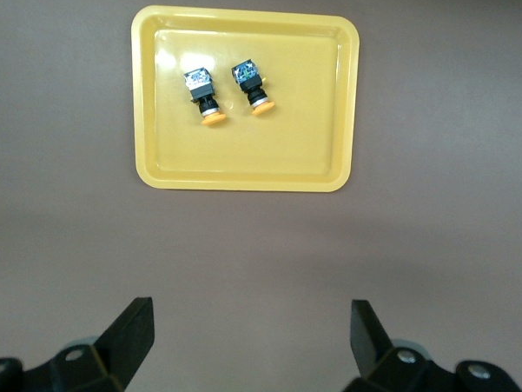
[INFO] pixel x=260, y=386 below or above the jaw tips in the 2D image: below
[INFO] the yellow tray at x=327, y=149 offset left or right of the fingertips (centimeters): right: 10
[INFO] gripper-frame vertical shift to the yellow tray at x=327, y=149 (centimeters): up: 7
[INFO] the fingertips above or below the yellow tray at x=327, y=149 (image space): below
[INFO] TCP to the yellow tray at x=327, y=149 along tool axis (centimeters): 40
